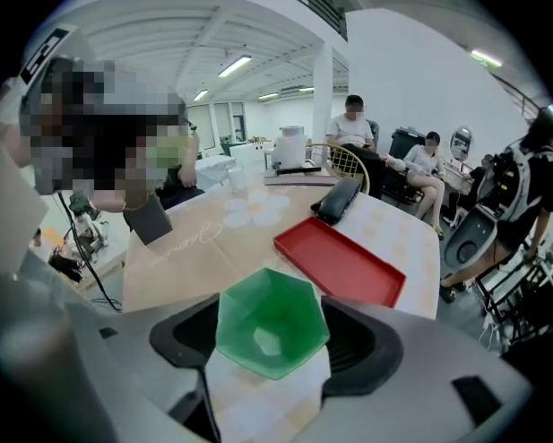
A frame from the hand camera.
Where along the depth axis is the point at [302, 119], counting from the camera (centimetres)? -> 397.4 cm.
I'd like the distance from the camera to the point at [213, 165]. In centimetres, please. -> Its depth is about 164.5 cm.
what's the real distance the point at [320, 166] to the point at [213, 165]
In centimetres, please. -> Roughly 163.5 cm.
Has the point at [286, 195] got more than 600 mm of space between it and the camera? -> No.
